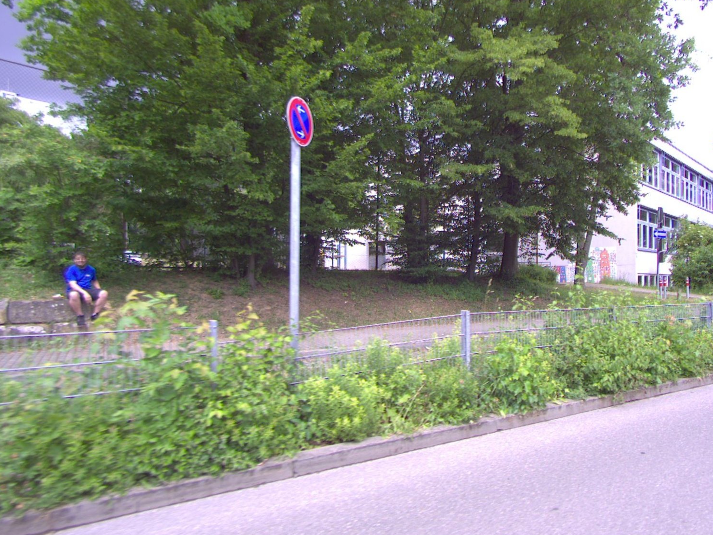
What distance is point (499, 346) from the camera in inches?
192

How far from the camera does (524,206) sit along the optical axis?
467 inches

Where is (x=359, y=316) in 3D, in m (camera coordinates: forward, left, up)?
(11.55, -0.08, -1.14)

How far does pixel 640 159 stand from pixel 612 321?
990 centimetres

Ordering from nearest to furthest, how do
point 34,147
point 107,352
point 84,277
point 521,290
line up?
point 107,352 < point 34,147 < point 84,277 < point 521,290

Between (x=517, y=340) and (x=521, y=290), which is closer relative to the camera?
(x=517, y=340)

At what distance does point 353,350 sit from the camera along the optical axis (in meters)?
8.33

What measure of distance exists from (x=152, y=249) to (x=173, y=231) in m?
0.68

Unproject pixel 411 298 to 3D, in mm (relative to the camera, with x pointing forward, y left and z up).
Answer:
(13302, -1558, -857)

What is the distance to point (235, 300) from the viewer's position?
10.8 metres

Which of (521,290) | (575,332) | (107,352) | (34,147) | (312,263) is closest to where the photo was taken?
(575,332)

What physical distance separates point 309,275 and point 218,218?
292 cm

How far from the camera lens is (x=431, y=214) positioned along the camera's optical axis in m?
16.9

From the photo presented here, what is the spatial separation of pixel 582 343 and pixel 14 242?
10961 mm

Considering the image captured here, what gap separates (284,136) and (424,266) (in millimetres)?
10376

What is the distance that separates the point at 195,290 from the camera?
10.8 m

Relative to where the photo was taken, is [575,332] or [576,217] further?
[576,217]

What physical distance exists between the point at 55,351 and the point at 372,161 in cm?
827

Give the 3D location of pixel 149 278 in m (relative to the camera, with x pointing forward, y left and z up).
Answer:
(10.90, 4.64, -0.24)

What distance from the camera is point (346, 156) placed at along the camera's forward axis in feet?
30.2

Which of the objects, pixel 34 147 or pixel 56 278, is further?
pixel 56 278

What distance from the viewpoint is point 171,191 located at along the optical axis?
12412 mm

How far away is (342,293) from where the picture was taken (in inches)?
496
